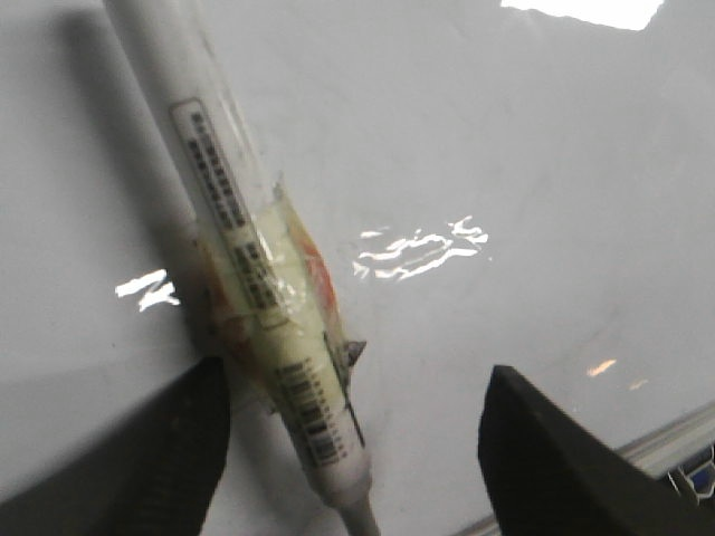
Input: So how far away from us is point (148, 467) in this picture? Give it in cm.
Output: 7.4 centimeters
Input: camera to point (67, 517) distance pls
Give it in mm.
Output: 62 millimeters
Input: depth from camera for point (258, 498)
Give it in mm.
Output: 134 millimeters
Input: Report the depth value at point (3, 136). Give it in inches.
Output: 3.9 inches
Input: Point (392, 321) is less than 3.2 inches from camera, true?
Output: no
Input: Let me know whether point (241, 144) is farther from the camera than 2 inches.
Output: yes
